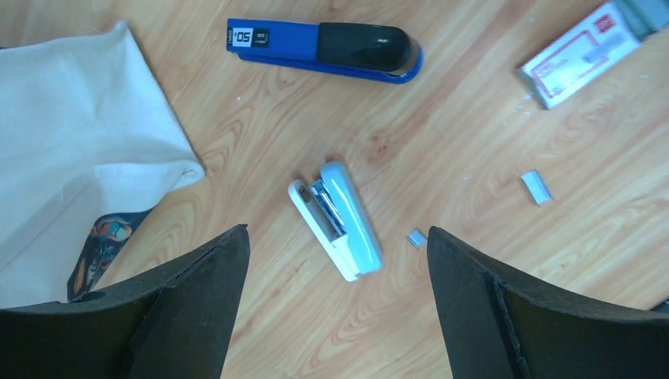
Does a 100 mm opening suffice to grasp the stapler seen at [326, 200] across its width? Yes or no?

yes

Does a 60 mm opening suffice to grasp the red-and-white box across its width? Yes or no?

yes

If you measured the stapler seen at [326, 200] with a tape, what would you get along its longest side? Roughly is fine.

92 mm

